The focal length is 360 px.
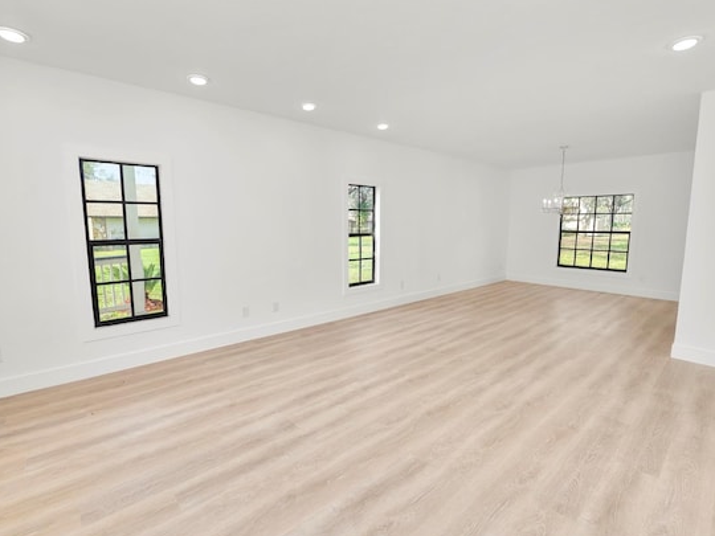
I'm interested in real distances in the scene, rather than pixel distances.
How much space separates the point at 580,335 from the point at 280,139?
4442mm

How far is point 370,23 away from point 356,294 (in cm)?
374

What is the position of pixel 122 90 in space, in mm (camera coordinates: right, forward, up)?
(-2125, 3214, 1605)

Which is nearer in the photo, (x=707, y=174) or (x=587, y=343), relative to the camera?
(x=707, y=174)

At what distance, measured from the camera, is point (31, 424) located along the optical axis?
98.6 inches

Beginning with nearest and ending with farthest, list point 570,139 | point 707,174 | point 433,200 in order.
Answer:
point 707,174
point 570,139
point 433,200

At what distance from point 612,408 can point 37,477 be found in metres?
3.80

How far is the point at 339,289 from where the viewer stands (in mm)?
5170

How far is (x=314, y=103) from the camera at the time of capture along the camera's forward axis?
12.4 ft

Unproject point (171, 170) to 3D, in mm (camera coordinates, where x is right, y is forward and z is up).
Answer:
(-1836, 3517, 968)

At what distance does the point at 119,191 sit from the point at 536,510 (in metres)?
3.97

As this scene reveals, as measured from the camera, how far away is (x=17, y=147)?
2.79m

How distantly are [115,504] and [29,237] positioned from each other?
231 centimetres

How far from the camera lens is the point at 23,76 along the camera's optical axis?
278 centimetres

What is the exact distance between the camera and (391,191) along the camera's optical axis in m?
5.73

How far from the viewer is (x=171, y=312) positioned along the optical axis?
12.0 feet

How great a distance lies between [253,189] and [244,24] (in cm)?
202

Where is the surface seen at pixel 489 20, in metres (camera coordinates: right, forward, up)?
(0.81, 2.19, 1.52)

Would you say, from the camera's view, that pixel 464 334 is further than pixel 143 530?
Yes

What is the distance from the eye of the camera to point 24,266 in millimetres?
2884

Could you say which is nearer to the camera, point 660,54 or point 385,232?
point 660,54

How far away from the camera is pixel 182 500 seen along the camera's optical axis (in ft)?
5.98

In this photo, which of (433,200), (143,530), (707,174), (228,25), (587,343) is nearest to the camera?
(143,530)
